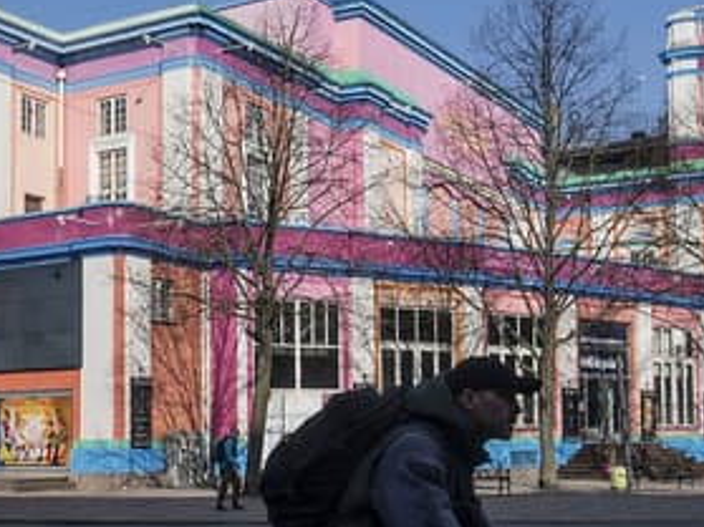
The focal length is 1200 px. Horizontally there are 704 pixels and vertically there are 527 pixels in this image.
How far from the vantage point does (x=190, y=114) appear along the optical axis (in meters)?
42.5

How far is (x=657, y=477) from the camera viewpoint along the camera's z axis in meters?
38.0

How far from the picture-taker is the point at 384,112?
5054 centimetres

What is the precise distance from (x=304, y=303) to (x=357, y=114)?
13.0 meters

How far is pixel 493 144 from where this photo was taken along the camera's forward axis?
113 feet

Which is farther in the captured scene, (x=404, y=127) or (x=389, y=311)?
(x=404, y=127)

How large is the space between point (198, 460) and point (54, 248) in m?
8.12

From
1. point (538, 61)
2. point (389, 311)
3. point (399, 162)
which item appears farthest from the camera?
point (399, 162)

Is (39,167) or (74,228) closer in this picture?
(74,228)

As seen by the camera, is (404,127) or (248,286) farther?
(404,127)

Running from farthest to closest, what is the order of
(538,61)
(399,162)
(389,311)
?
(399,162) → (389,311) → (538,61)

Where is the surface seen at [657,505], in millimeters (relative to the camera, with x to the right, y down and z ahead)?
(6717, 5353, 26405)

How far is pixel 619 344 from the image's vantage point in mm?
45110

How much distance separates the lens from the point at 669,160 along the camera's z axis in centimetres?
3966

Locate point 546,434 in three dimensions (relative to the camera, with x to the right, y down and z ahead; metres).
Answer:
(5.22, 4.64, 32.31)

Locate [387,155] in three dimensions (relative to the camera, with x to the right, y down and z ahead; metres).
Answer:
(1.43, -4.47, 50.61)

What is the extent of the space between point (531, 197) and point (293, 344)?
30.3 feet

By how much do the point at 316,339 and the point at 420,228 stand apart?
8.89 meters

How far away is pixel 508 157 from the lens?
33975mm

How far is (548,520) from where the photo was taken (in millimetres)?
22614

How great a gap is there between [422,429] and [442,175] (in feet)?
107

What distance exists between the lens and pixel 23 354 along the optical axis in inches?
1497

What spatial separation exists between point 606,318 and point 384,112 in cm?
1321
